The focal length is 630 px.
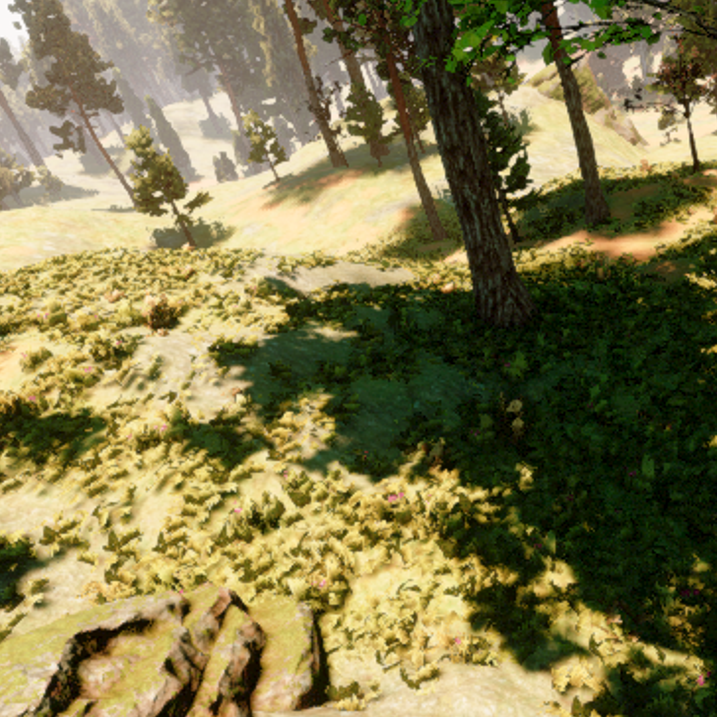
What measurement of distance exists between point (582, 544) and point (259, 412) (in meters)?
5.50

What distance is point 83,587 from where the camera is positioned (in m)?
8.45

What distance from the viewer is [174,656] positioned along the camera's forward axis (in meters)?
5.79

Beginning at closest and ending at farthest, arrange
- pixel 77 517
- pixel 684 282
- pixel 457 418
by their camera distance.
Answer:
pixel 77 517
pixel 457 418
pixel 684 282

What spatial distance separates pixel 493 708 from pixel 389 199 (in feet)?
129

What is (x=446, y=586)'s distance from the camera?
7733 mm

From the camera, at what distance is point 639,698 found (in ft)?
19.9

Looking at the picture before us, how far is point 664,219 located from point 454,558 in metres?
17.0

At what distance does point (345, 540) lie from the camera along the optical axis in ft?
27.7

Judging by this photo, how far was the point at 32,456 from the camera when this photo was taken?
10155mm

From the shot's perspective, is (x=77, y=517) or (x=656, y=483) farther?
(x=77, y=517)

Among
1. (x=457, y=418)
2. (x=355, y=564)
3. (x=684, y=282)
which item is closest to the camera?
(x=355, y=564)

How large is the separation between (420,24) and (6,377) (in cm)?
940

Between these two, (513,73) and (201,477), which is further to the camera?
(513,73)

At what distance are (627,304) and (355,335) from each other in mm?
6165

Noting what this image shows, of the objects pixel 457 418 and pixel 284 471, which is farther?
pixel 457 418

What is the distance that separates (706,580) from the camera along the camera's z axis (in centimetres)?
715

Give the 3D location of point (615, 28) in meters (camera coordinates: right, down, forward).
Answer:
(4.12, -5.30, 9.24)

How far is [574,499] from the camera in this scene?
334 inches

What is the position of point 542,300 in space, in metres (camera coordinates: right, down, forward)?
(4.36, -1.38, 14.20)

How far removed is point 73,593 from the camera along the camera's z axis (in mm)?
8395

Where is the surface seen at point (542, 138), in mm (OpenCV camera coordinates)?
(14949, -17781, 48045)

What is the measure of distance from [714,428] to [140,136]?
4272 cm
